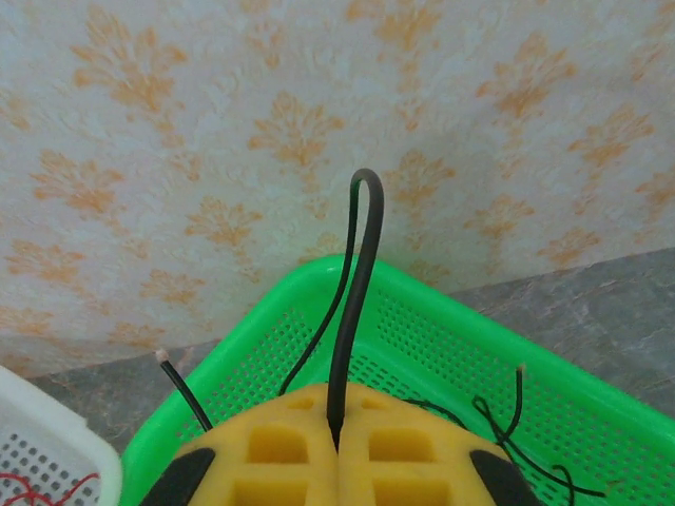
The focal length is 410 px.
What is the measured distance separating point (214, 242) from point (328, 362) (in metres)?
0.155

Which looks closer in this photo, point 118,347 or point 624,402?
point 624,402

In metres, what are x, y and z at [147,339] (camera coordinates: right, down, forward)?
(-0.198, 0.092, 0.416)

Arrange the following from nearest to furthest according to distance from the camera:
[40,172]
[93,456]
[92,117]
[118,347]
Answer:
[92,117], [40,172], [93,456], [118,347]

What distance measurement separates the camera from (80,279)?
13.11 inches

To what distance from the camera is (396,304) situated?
0.331 m

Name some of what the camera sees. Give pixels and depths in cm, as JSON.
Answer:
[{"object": "green basket", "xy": [316, 274], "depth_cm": 33.9}]

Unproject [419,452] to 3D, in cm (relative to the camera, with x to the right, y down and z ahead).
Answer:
(1.3, 3.5, 7.1)

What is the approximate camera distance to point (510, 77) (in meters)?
0.242

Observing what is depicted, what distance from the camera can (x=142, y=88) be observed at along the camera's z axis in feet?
0.715

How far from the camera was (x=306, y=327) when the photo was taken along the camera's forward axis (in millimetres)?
361

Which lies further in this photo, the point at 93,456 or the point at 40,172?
the point at 93,456

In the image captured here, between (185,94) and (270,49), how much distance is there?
5.4 cm

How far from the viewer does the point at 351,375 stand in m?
0.380

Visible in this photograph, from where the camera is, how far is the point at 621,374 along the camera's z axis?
0.344m

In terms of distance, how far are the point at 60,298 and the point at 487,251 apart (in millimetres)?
376

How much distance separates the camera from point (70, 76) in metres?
0.208

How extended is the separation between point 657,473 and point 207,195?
334mm
